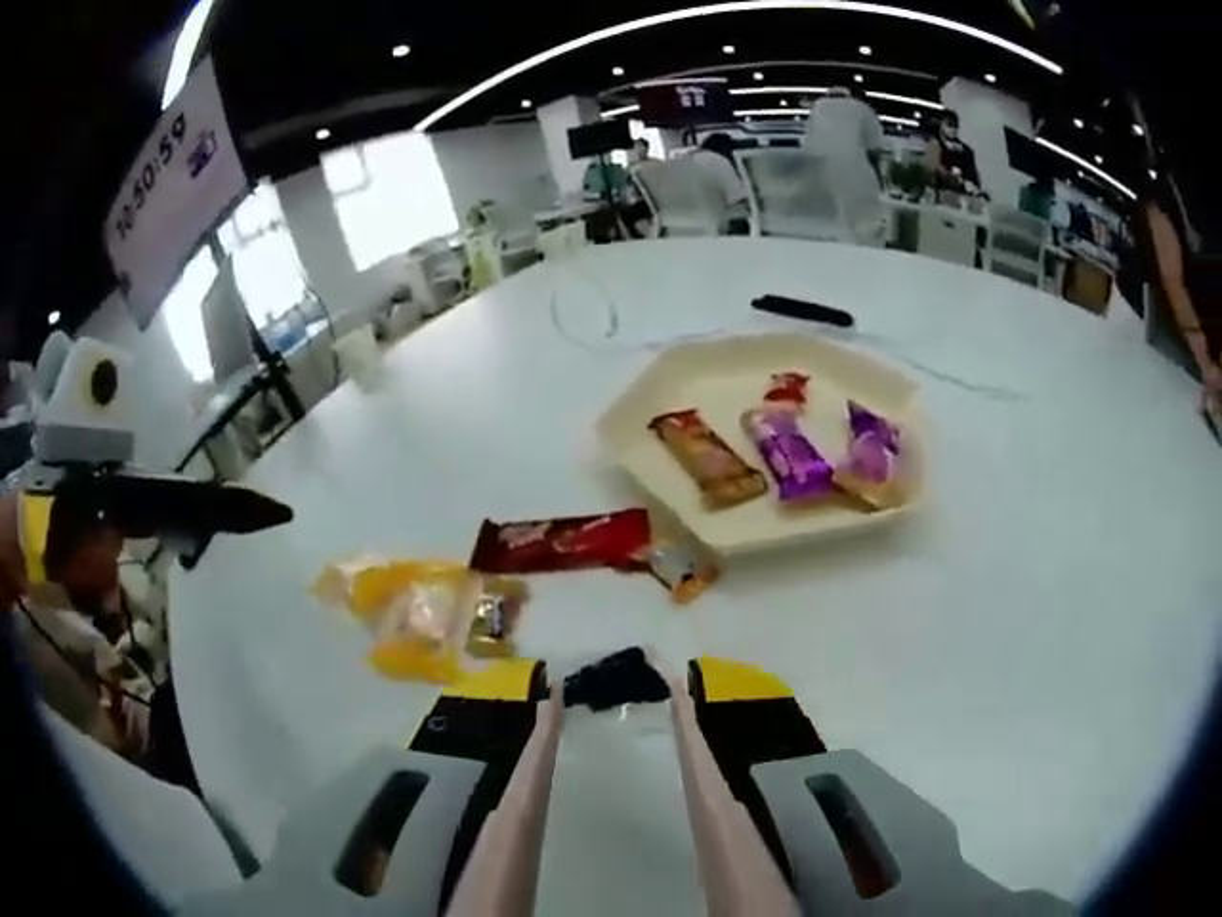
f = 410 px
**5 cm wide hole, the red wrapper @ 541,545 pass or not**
yes

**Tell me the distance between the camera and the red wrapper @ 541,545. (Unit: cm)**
It's about 20.6 cm away.

